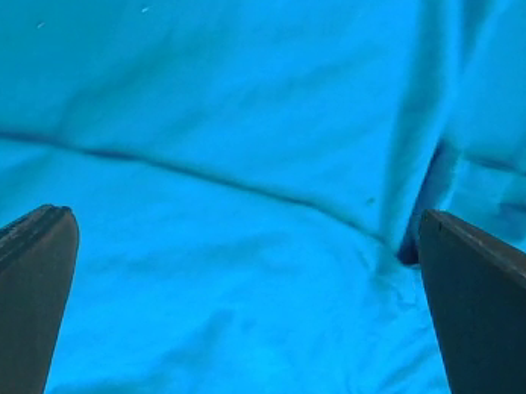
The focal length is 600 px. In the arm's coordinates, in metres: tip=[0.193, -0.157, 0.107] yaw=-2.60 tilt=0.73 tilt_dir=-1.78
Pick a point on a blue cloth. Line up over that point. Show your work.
Blue cloth: pixel (232, 20)
Spot straight below the gripper: (116, 122)
Offset right in the picture ~ 0.050 m
Offset up in the picture ~ 0.034 m
Picture right, in the arm's axes = (cos(yaw), sin(yaw)) = (cos(-2.60), sin(-2.60)) = (-0.857, -0.516)
Picture up, in the arm's axes = (-sin(yaw), cos(yaw)) = (0.516, -0.857)
Move = offset right * picture right + offset up * picture up = 0.050 * (-0.857, -0.516) + 0.034 * (0.516, -0.857) = (-0.025, -0.055) m
Target = tip + move = (0.193, -0.157) + (-0.025, -0.055) = (0.168, -0.212) m
Distance to move = sqrt((-0.025)**2 + (-0.055)**2) = 0.060 m
Lined up to begin with (within 0.02 m)? 0.060 >= 0.02, so no
